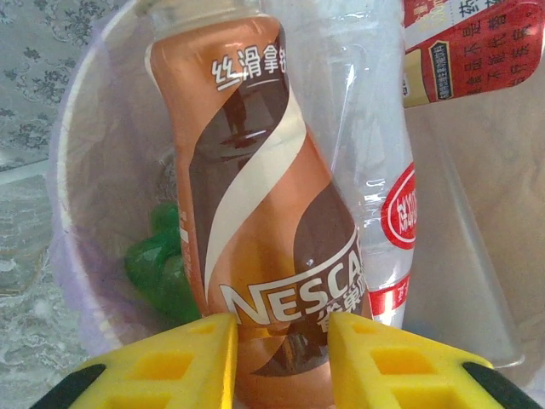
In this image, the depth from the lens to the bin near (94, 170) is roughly 0.131m.
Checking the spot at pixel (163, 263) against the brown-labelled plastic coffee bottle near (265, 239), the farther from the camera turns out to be the spot at pixel (163, 263).
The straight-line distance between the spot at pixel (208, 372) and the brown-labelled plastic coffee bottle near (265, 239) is 0.032m.
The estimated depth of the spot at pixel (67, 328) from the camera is 0.359m.
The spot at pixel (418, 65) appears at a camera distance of 0.152m.
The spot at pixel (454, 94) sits 0.160m from the camera.
